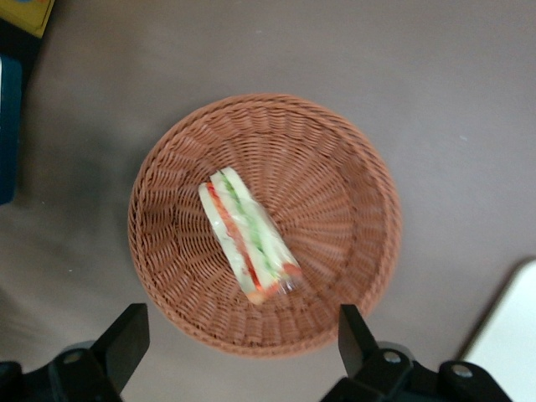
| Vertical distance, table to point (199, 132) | 4.2 centimetres |
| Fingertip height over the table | 24.0 centimetres |
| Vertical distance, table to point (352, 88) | 0.0 centimetres |
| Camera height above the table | 39.1 centimetres |
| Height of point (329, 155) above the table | 1.6 centimetres |
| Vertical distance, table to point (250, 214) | 7.7 centimetres |
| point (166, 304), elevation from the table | 5.3 centimetres |
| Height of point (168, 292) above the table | 4.3 centimetres |
